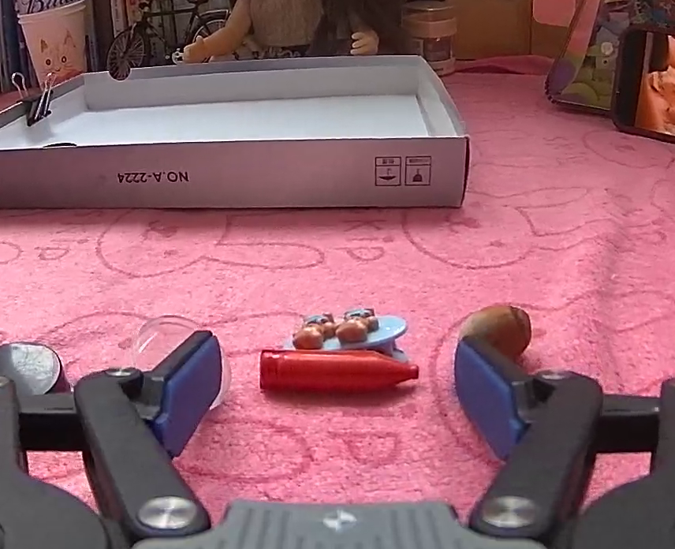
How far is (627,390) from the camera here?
161 mm

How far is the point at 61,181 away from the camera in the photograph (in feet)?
0.920

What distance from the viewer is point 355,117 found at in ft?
1.373

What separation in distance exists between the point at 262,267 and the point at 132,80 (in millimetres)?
325

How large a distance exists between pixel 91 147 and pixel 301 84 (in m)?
0.240

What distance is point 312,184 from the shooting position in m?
0.277

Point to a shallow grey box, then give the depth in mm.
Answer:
(199, 173), 275 mm

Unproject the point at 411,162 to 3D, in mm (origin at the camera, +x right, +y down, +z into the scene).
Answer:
(34, -52, 269)

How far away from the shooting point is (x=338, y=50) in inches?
19.92

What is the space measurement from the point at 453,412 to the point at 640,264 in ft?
0.393

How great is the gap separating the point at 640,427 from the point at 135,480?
7.4 centimetres

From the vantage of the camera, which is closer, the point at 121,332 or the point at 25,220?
the point at 121,332

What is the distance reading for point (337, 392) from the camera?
0.172 m

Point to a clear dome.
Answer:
[162,330]

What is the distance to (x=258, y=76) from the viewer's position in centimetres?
46.9

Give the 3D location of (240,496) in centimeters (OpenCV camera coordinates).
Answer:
(-2.4, 5.6, 13.9)

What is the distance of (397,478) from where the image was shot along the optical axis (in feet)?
0.467

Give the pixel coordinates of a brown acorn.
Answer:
(497, 328)

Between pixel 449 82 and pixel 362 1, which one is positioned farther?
pixel 449 82

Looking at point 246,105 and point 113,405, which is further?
point 246,105
